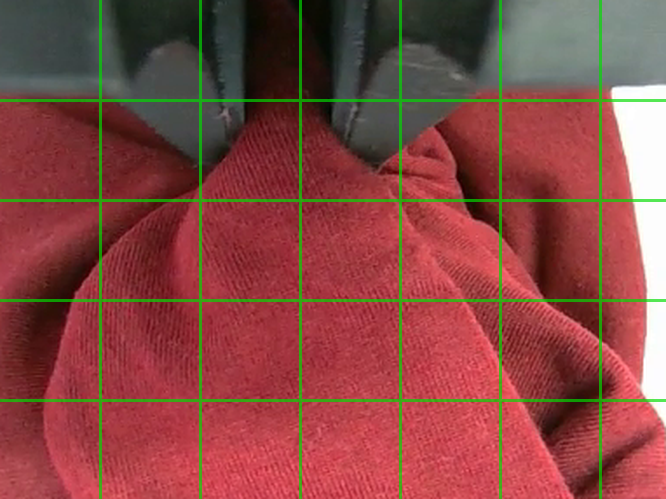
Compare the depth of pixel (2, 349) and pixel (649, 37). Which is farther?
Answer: pixel (2, 349)
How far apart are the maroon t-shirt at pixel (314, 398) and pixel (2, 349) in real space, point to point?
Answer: roughly 55 mm
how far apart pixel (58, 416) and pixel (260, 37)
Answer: roughly 63 mm
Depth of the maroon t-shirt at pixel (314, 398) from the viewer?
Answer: roughly 93 mm
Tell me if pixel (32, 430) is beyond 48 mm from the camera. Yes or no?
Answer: yes
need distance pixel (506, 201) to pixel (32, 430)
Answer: roughly 108 mm
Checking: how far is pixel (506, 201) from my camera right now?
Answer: roughly 157 mm
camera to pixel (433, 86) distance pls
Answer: roughly 81 mm
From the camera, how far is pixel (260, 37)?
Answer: roughly 102 mm
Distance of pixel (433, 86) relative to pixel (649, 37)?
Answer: roughly 48 mm
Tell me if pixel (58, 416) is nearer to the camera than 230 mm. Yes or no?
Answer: yes
